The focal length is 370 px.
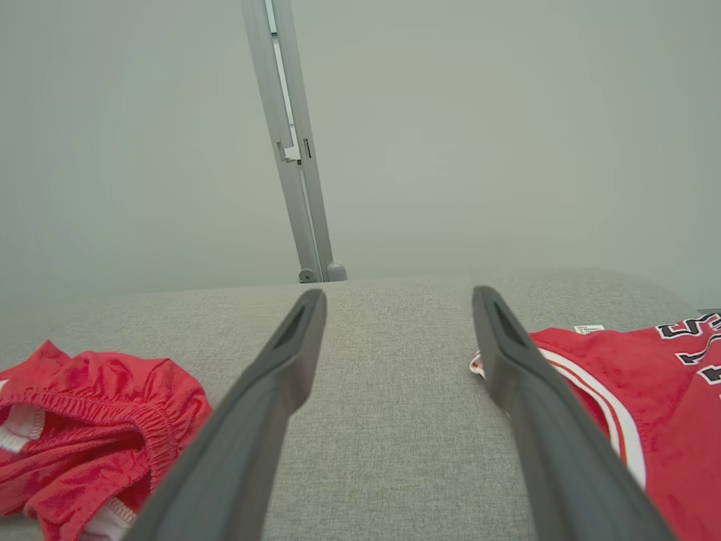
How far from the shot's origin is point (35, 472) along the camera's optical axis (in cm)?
23.1

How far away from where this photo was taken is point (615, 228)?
2.314ft

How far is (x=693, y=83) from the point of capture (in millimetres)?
571

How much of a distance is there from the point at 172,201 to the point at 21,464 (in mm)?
616

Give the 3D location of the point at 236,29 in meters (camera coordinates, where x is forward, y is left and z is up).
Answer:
(0.611, 0.204, 0.395)

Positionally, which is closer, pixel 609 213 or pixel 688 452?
pixel 688 452

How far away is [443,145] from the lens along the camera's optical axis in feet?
2.201

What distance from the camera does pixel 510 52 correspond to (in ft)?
1.931

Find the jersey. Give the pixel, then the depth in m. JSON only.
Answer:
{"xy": [694, 420], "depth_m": 0.205}

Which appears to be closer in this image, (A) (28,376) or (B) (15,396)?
(B) (15,396)

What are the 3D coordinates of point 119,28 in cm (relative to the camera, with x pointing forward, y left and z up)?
(62.5, 40.5, 40.6)

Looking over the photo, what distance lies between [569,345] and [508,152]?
1.615ft

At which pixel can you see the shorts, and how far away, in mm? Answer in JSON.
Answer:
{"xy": [77, 420], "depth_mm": 255}

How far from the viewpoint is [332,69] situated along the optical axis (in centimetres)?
63.4

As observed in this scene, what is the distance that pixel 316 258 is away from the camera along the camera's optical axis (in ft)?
2.640

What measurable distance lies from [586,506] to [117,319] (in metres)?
0.519

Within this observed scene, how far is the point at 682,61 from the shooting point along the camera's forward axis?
55.9 centimetres

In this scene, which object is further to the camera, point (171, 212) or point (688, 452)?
point (171, 212)

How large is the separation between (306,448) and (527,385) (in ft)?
0.744
